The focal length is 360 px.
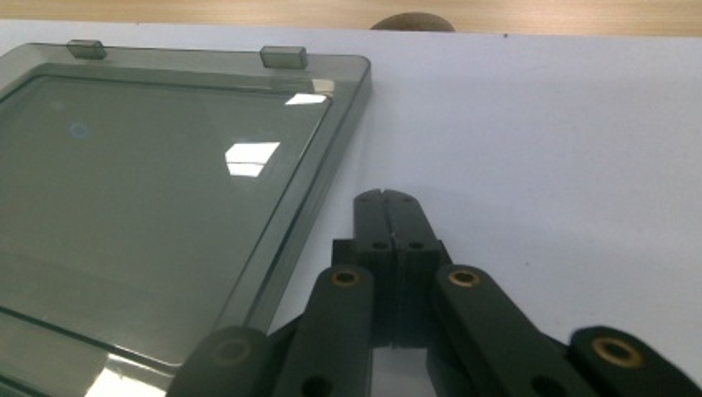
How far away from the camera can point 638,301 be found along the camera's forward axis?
0.309 feet

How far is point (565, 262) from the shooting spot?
0.103m

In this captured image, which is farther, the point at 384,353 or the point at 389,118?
the point at 389,118

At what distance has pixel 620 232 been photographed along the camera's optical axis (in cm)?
10.4

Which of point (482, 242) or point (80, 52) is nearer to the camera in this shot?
point (482, 242)

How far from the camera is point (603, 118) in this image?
123 millimetres

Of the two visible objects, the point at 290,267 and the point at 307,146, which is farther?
the point at 307,146

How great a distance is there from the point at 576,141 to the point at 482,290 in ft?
0.277

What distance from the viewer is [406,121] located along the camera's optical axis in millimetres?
138

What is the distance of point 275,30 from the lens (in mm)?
182

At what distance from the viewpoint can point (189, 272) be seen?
10.2cm

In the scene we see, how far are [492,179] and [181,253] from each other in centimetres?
10.1

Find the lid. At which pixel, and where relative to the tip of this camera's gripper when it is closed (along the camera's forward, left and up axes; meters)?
(156,191), offset (0.024, 0.082, 0.009)

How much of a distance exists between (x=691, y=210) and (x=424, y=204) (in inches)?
2.96

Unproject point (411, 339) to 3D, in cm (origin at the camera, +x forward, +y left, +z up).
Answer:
(8.0, -1.4, -3.2)

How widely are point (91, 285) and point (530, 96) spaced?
0.531 feet

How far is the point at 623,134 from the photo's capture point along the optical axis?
0.118 meters

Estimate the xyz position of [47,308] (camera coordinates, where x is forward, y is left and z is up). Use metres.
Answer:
(0.100, 0.085, -0.031)
